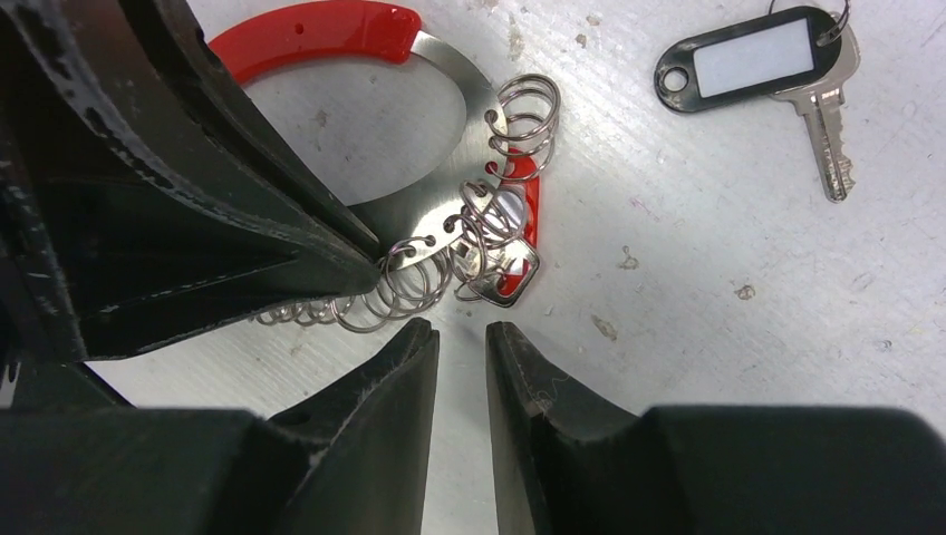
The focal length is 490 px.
Q: Lateral shift needed to align the end effector with the small key at pixel (816, 99)?
A: right by 4.1 inches
Q: gripper pushed 3 inches where it points... still short of the small key at pixel (816, 99)? (yes/no)
A: no
